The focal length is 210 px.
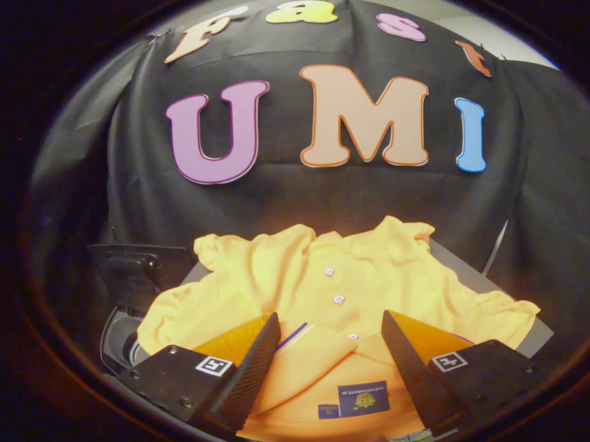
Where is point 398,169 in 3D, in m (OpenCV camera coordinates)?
(0.265, -0.163, 0.482)

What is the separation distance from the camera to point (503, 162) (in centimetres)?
42.7

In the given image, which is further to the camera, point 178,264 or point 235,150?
point 235,150

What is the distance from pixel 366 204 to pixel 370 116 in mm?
270

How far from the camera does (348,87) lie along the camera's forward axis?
0.389 metres

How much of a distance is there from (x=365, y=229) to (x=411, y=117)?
38.8 cm

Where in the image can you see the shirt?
(329, 286)

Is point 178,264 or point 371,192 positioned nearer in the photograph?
point 178,264

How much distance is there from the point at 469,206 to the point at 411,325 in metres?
0.674

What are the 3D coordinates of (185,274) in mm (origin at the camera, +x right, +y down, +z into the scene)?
(-225, 116, 362)

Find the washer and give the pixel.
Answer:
(121,339)

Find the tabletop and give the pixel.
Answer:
[534, 339]

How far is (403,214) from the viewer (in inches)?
21.29

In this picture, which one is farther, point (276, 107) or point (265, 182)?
point (265, 182)

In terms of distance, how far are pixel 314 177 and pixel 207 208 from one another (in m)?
0.330

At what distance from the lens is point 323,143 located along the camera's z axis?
1.523ft

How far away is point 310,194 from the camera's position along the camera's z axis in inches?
21.02

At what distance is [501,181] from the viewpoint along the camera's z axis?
18.01 inches

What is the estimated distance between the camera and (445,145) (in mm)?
438

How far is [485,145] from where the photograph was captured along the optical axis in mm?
420
